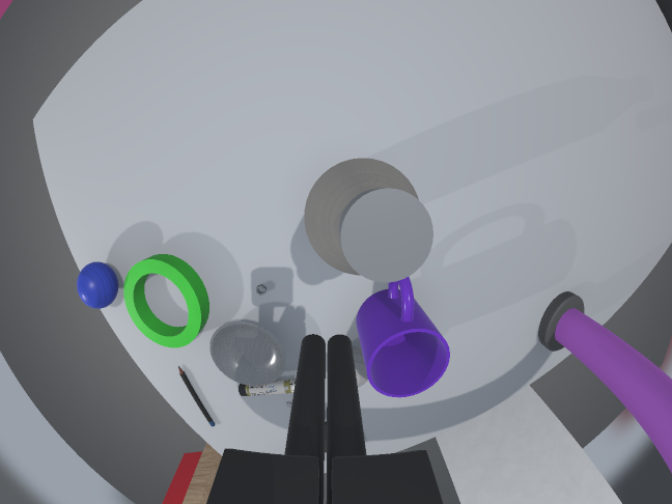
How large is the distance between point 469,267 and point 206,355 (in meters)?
0.324

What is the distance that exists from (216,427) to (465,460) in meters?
1.157

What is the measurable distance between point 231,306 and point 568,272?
1.456ft

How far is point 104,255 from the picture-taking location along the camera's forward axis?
0.830ft

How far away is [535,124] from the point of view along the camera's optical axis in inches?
9.35

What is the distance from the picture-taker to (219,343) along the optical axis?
272mm

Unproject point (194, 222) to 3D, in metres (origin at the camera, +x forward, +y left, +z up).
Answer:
(0.251, 0.145, 0.031)

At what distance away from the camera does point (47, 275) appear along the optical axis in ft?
3.805

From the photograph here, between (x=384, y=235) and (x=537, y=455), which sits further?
(x=537, y=455)

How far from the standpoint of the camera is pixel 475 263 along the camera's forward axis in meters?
0.273

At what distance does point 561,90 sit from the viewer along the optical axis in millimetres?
225

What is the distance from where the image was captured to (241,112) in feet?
0.749

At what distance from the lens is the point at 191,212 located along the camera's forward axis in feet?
0.815

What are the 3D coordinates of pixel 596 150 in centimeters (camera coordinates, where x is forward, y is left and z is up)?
(24.4, -37.9, 15.1)

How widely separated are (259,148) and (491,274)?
0.282 meters

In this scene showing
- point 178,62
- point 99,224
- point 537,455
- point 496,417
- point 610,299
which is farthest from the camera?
point 496,417

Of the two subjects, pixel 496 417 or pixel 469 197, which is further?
pixel 496 417
